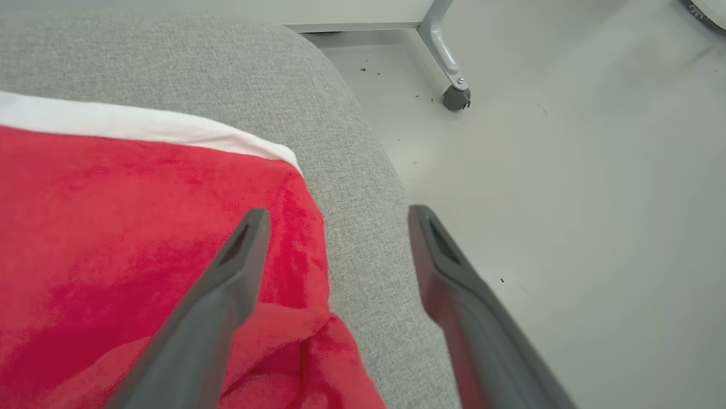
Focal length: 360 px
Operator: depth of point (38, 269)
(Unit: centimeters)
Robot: About 13.1 centimeters.
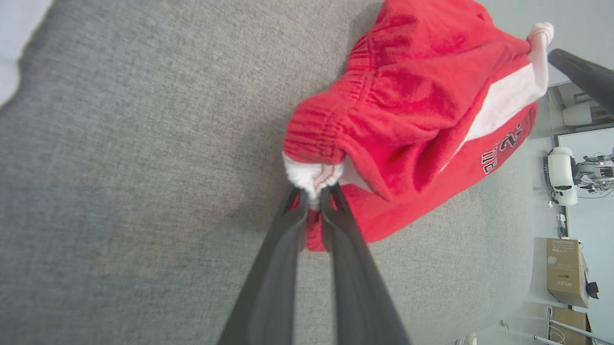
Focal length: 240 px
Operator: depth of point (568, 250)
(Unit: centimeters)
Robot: About 203.0 centimeters.
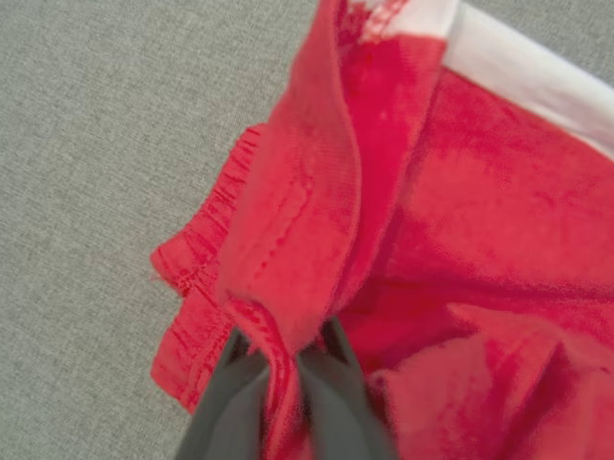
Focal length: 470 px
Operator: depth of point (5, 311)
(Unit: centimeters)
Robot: About 17.9 centimeters.
